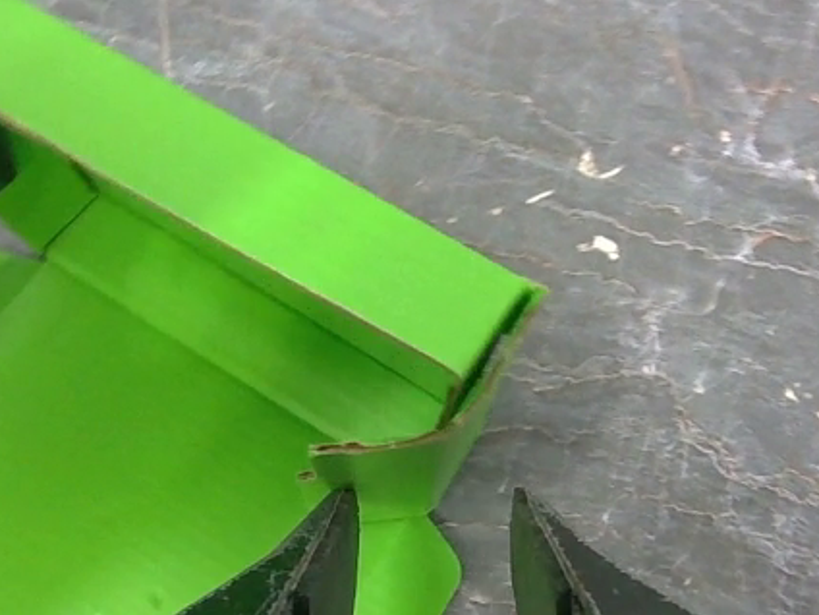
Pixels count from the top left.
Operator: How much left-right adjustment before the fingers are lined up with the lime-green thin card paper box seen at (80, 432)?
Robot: About 8.9 cm to the left, I think.
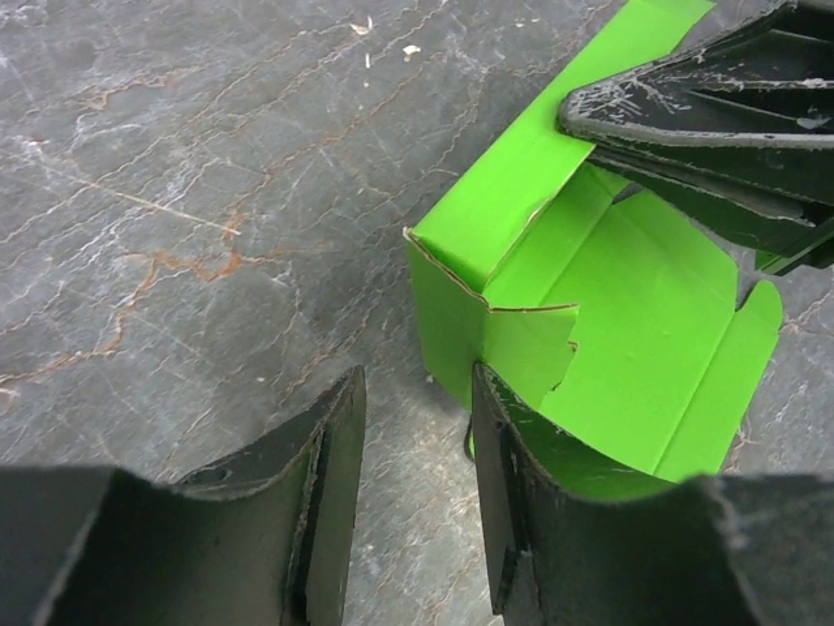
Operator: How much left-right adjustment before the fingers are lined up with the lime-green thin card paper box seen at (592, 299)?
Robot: About 7.6 cm to the right, I think.
